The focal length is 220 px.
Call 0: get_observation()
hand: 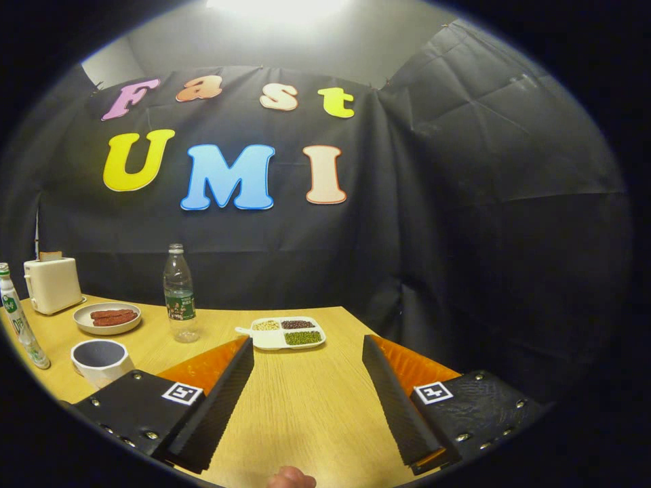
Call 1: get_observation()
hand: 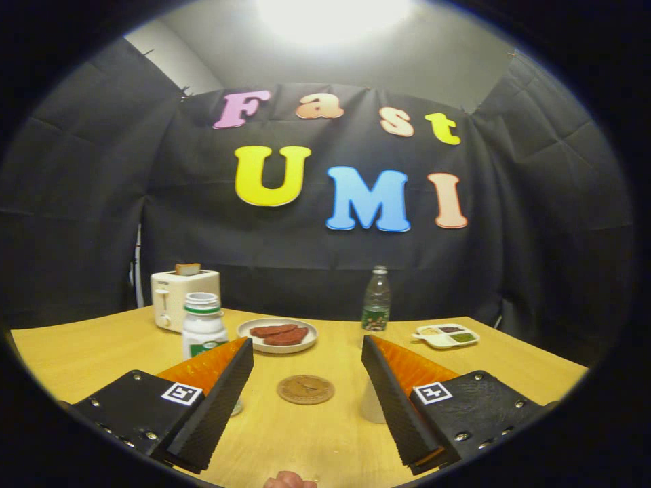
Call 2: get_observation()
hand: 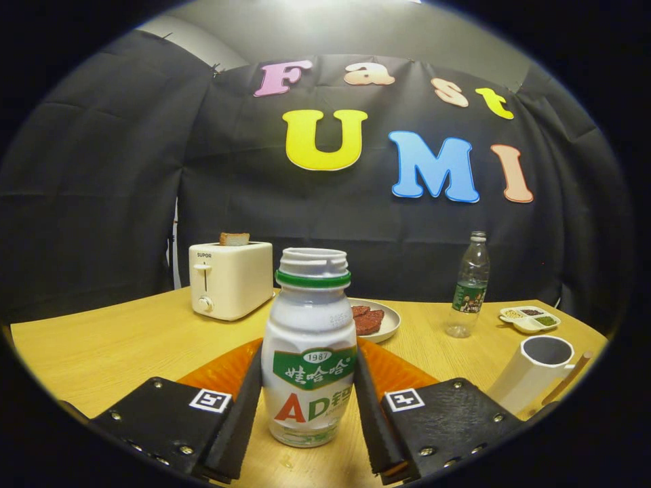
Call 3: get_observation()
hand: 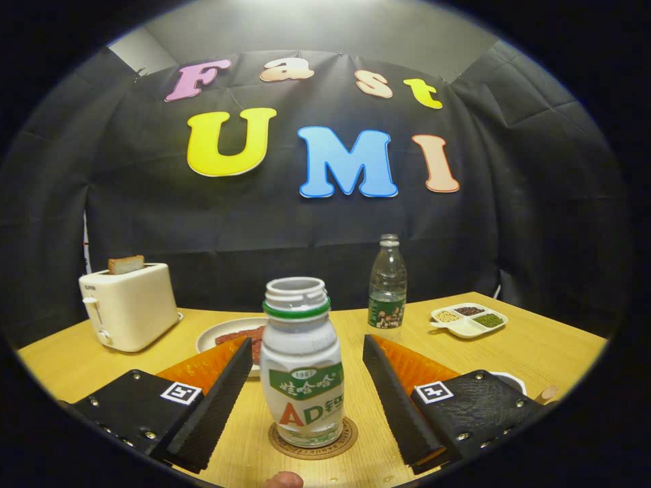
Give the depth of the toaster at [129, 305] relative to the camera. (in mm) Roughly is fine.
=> 236
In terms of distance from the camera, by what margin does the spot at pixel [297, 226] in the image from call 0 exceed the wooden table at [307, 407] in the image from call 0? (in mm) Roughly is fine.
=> 605
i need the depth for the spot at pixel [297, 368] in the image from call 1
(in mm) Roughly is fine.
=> 333
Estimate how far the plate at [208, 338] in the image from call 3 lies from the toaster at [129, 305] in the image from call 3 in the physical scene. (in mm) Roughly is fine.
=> 153
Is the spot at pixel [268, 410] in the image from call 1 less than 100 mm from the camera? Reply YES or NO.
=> NO
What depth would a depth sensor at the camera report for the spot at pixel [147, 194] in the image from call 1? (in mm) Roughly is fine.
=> 807
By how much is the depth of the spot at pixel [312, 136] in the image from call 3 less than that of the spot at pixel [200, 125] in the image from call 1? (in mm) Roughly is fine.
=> 166
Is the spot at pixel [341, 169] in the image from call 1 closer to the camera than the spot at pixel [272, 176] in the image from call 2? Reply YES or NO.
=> NO
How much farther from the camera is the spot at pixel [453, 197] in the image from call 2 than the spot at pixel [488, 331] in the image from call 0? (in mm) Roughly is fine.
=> 183
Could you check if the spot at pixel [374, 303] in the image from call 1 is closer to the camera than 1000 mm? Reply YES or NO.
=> YES
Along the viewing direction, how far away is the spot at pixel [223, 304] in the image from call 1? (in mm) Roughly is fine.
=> 804
